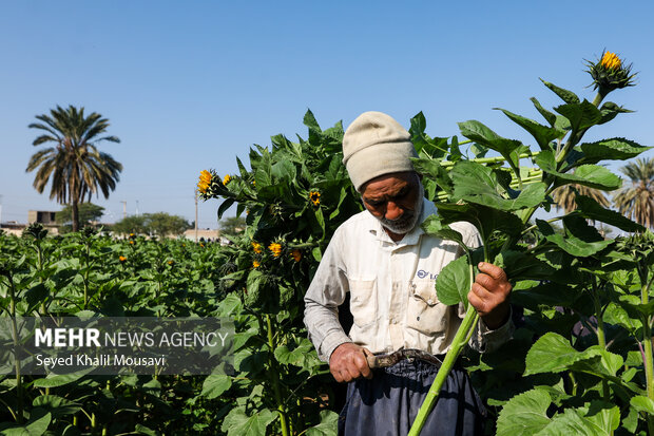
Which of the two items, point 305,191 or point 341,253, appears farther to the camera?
point 305,191

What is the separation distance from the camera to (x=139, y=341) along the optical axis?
453 cm

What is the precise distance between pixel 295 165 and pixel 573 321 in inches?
71.7

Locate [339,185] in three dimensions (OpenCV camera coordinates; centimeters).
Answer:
(6, -17, 271)

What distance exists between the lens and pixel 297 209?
112 inches

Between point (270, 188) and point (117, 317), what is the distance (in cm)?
180

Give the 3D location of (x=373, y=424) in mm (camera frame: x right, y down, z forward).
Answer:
(172, 759, 1949)

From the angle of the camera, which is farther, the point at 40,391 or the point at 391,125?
the point at 40,391

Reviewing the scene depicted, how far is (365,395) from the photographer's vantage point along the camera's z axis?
6.55ft

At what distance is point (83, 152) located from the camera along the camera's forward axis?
2955cm

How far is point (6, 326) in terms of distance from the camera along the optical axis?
2971 mm

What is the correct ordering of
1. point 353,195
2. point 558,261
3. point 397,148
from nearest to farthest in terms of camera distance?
point 558,261
point 397,148
point 353,195

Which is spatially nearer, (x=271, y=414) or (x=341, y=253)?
(x=341, y=253)

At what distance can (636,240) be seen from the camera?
140 centimetres

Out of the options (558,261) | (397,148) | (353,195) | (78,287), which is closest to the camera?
(558,261)

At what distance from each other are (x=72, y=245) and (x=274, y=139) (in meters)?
1.78

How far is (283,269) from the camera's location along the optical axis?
9.51 feet

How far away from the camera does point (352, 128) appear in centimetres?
206

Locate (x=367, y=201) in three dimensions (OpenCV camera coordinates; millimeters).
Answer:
(150, -62, 1956)

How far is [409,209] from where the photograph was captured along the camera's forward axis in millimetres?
1910

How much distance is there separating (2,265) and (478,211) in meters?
2.48

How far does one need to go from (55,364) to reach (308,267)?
1.59 m

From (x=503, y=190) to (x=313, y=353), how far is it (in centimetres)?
174
